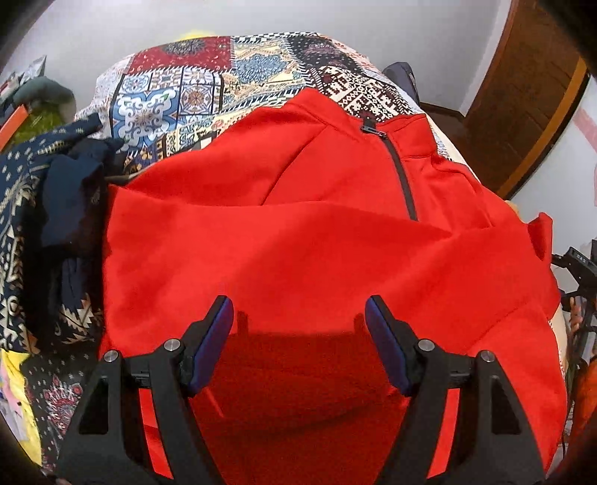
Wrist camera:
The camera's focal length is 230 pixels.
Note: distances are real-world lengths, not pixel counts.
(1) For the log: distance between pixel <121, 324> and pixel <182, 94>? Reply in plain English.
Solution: Pixel <121, 324> and pixel <182, 94> sit about 38.8 cm from each other.
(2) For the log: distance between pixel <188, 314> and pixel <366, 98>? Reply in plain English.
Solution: Pixel <188, 314> and pixel <366, 98> sit about 43.9 cm from each other.
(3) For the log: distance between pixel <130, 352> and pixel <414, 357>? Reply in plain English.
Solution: Pixel <130, 352> and pixel <414, 357> sit about 15.1 cm from each other.
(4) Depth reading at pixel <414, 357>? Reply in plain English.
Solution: Pixel <414, 357> has a depth from the camera of 6.8 cm.
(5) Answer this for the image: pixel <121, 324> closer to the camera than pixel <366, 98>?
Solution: Yes
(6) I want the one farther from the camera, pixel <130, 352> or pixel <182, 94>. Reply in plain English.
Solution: Of pixel <130, 352> and pixel <182, 94>, the one with the larger depth is pixel <182, 94>.
